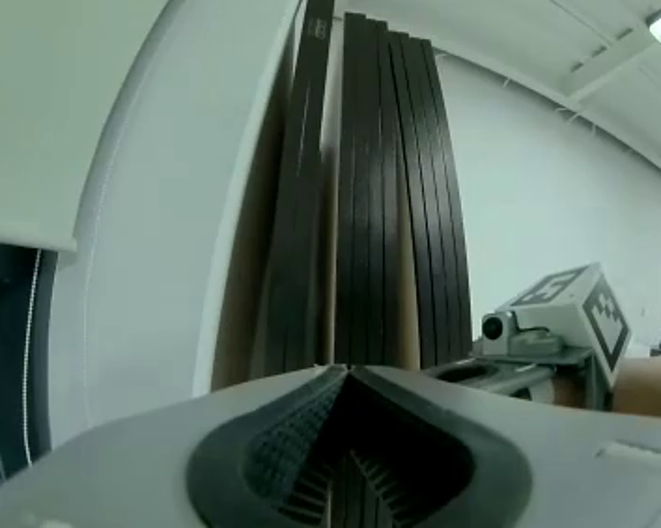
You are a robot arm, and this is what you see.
From the lens, point (385, 90) is about 568 millimetres away.
The estimated distance from point (370, 213) to point (508, 172) is 1615 millimetres.
Point (370, 213) has a depth from the camera of 550 millimetres.
Of point (508, 172) and point (161, 336), the one in front from the camera's view is point (161, 336).
